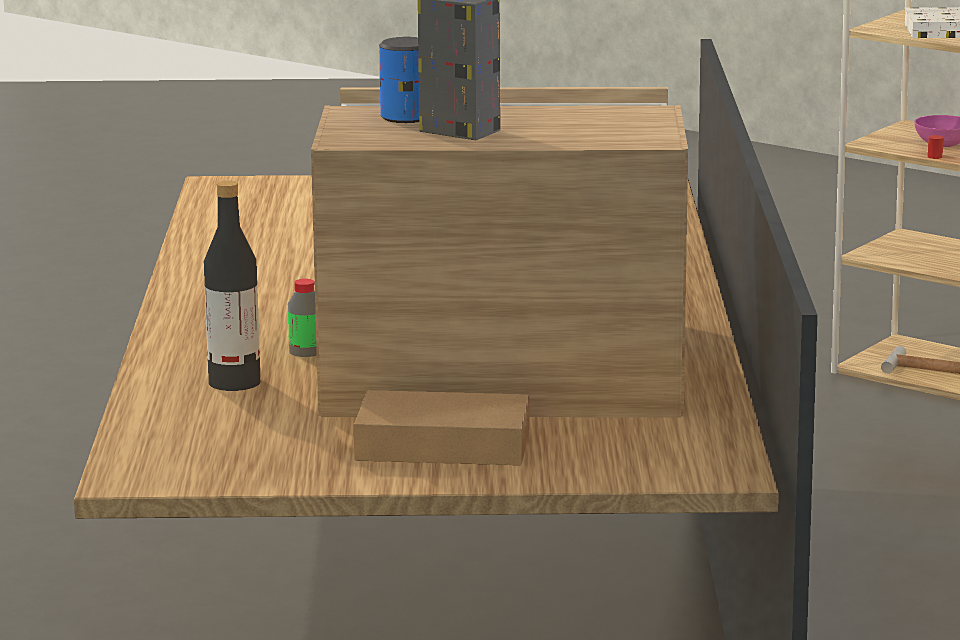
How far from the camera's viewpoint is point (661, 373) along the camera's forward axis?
389.2 centimetres

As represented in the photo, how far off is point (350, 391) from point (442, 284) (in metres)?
0.205

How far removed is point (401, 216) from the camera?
3.828m

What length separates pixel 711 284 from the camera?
4.489m

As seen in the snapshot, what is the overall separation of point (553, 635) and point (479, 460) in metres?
1.016

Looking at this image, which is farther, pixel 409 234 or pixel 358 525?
pixel 358 525

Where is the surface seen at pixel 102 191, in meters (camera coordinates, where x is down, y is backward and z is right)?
(-0.337, -7.312, -0.991)

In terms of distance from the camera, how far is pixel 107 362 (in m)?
6.026

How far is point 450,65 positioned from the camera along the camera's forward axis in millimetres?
3832

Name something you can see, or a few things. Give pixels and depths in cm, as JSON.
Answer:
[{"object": "can", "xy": [399, 79], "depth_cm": 391.5}]

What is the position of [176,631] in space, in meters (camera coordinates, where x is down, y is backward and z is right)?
(0.528, -4.719, -0.514)

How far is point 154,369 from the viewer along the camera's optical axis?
162.19 inches

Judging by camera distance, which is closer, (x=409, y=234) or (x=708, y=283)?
(x=409, y=234)

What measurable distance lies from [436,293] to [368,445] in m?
0.250

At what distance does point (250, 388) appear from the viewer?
13.246ft

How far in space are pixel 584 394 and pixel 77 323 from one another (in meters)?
2.601

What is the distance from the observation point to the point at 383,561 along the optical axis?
4.994 m

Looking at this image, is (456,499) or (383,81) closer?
(456,499)
